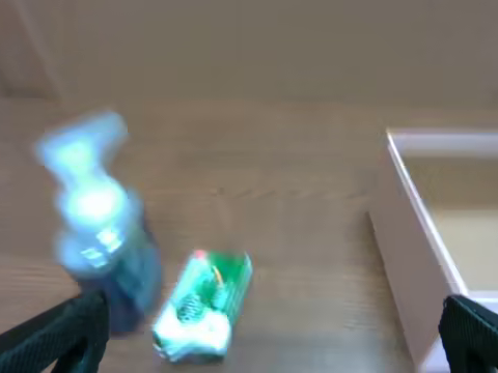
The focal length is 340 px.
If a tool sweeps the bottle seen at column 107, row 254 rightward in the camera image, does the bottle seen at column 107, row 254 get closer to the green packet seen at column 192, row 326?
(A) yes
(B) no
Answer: A
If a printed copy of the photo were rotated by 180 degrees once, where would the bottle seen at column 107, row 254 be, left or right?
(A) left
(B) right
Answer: B
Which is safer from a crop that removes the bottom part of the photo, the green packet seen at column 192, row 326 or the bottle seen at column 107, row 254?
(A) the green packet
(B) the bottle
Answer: B
